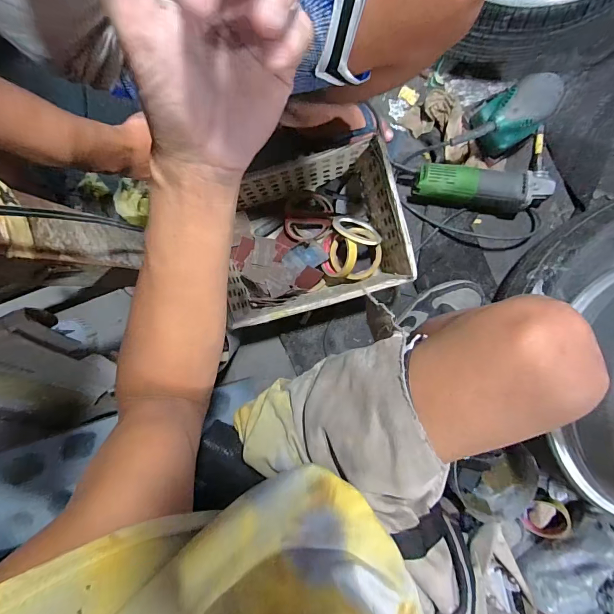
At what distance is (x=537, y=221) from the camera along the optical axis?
0.705 m

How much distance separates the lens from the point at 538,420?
0.918 feet

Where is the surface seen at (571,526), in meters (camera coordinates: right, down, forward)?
(0.524, 0.435, 0.720)

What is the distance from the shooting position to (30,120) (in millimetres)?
348

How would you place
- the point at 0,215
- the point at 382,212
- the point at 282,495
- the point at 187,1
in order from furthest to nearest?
1. the point at 382,212
2. the point at 282,495
3. the point at 0,215
4. the point at 187,1

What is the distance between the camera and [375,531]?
0.333m

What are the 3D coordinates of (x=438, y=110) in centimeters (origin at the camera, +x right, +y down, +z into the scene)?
(24.6, -36.8, 67.9)

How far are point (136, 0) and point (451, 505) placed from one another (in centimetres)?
82.8

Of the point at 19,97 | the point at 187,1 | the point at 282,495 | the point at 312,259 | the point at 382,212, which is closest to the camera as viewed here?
the point at 187,1

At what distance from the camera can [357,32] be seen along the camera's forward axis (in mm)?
308

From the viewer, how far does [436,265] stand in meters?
0.733

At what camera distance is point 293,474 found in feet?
0.954

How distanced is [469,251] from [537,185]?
15.6 centimetres

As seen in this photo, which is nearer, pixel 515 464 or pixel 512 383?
pixel 512 383

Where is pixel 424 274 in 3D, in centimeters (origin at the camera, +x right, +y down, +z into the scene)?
(23.9, -6.7, 73.9)

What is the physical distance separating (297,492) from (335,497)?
4.7cm

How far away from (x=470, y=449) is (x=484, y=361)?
0.082 metres

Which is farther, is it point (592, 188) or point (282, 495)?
point (592, 188)

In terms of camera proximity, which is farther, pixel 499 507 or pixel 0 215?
pixel 499 507

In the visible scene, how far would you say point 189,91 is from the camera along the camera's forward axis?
190mm

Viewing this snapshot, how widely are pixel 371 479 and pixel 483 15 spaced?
695 mm

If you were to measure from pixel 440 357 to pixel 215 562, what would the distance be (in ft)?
0.725

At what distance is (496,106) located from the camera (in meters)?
0.608
